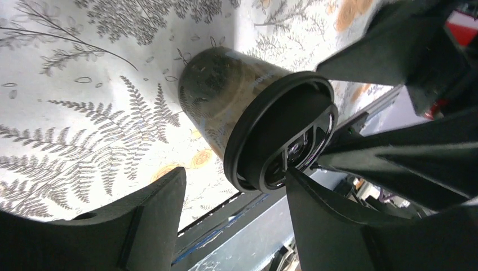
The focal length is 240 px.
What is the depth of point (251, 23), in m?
0.210
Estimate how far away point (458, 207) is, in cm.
3.7
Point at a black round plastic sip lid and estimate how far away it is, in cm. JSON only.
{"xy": [281, 134], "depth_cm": 12.8}
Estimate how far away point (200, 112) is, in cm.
16.4
